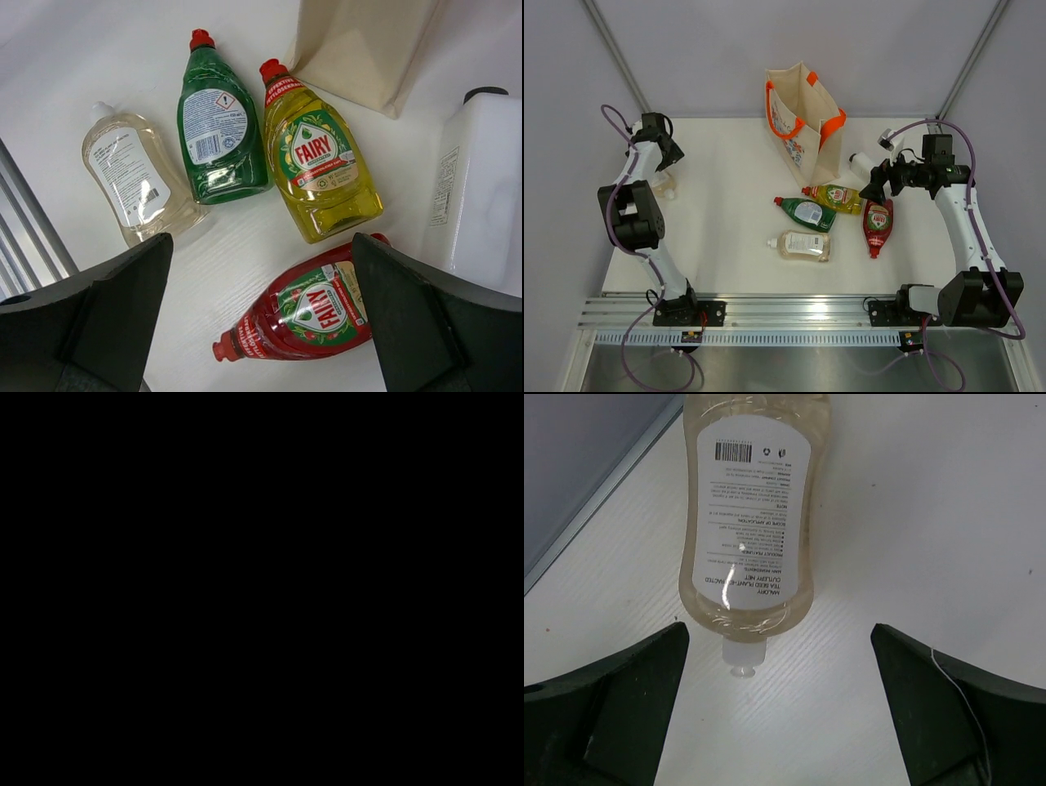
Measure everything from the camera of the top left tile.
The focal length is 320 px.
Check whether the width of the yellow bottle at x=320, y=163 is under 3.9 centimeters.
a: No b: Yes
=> a: No
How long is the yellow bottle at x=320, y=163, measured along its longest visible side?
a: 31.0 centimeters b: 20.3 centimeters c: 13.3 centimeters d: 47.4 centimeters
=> b: 20.3 centimeters
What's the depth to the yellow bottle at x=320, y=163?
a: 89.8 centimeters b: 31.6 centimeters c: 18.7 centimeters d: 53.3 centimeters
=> b: 31.6 centimeters
